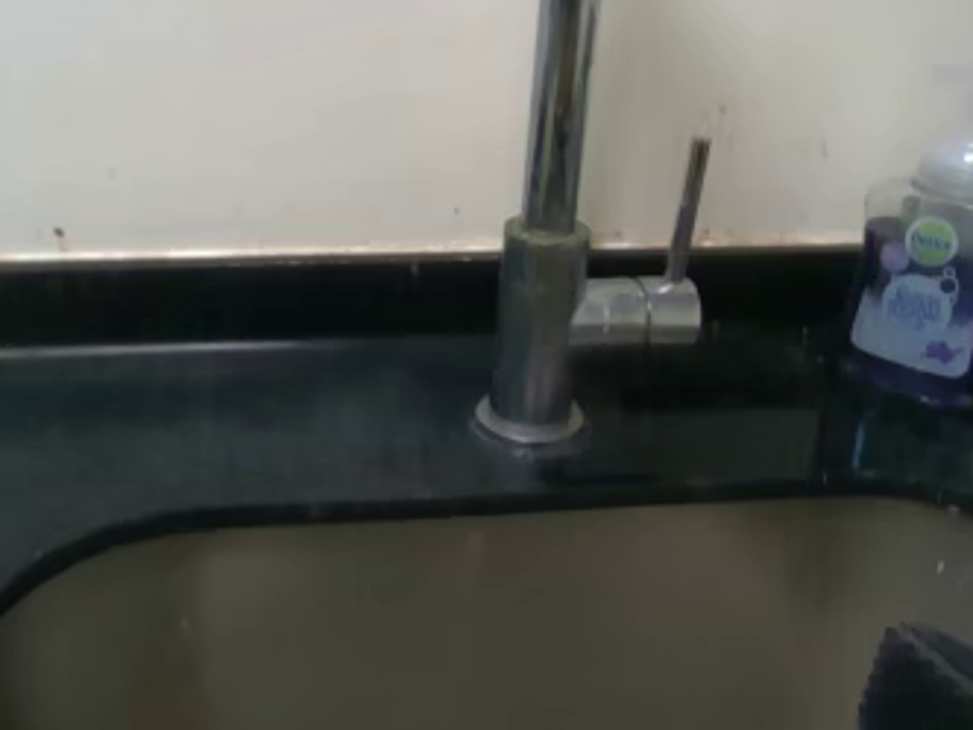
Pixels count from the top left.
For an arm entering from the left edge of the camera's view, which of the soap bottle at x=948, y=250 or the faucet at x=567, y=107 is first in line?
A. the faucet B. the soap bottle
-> A. the faucet
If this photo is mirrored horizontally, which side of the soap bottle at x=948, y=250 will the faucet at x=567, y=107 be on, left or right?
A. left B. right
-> B. right
